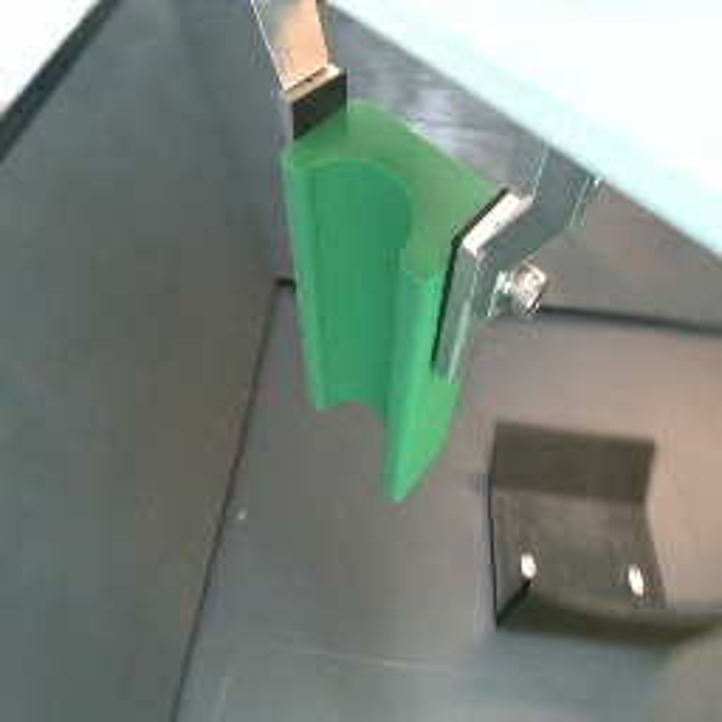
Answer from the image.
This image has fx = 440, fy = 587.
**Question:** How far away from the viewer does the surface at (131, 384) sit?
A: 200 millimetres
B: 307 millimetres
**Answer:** B

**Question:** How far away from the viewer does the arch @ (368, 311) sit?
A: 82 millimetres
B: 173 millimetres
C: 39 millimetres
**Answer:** B

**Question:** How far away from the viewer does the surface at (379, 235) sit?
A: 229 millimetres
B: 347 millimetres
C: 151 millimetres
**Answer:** C

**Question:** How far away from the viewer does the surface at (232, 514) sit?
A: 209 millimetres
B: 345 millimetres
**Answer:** B

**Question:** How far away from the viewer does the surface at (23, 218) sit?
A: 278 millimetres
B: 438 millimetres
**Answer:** A

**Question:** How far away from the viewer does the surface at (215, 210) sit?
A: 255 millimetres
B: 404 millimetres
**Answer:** B

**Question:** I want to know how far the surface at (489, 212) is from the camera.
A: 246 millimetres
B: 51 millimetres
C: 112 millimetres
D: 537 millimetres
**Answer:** C

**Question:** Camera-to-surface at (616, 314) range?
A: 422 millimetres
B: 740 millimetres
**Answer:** A

